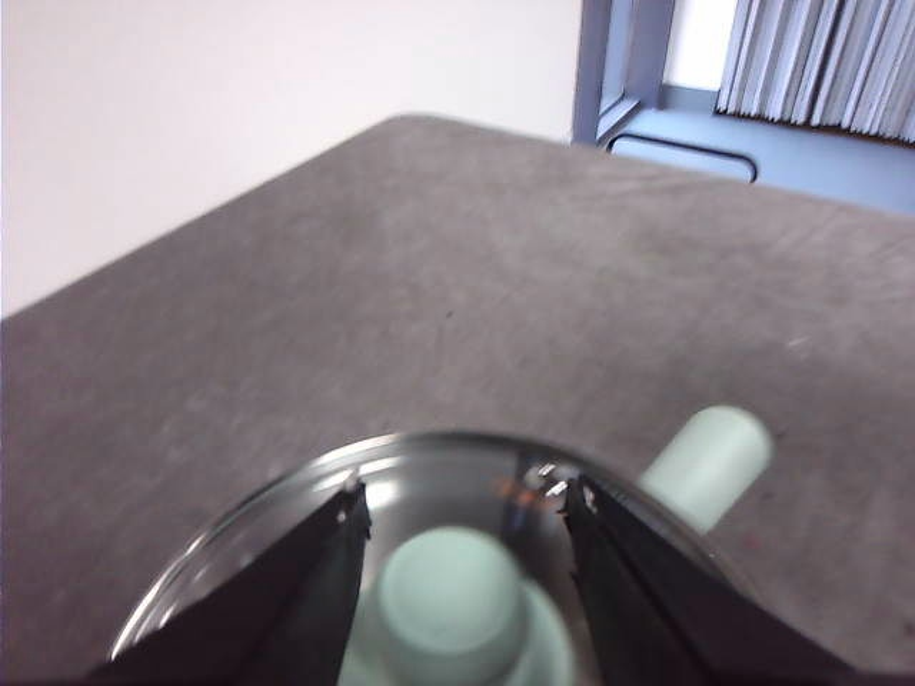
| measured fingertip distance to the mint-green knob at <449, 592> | 2.3 cm |
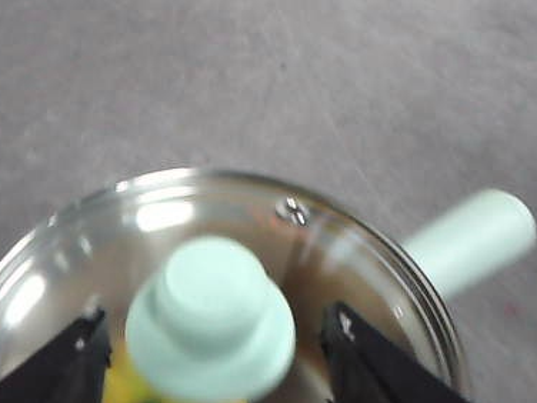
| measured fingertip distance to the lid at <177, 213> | 11.9 cm |
